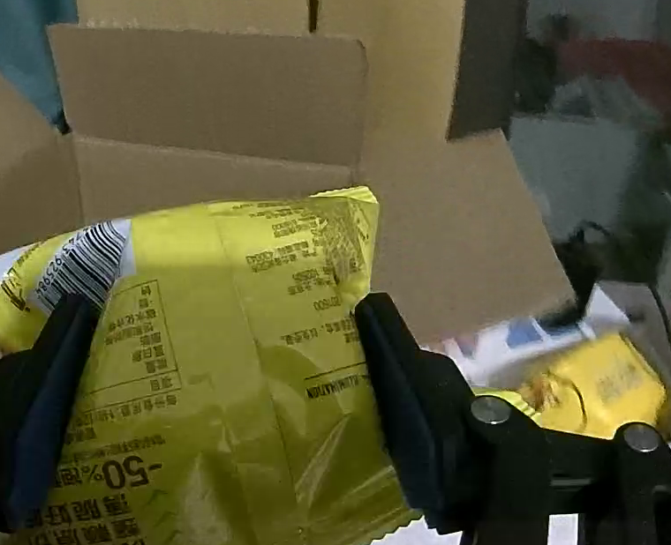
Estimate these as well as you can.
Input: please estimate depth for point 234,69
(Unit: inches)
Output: around 14.9 in
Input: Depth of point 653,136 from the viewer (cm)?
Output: around 60.5 cm
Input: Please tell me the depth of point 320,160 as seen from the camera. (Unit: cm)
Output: around 42.8 cm
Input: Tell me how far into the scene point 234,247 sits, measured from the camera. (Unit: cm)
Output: around 11.3 cm
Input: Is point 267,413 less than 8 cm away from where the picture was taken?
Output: no
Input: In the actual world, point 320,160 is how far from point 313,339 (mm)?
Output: around 335 mm
